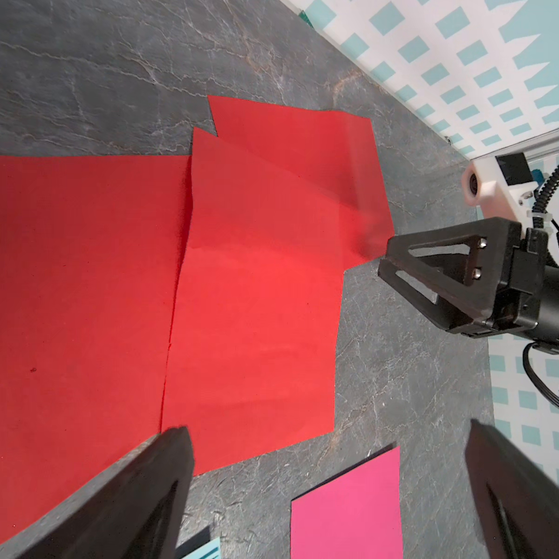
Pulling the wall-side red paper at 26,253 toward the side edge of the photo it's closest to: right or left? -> Left
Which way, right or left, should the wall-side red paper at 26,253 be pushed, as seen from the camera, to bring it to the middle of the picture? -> Right
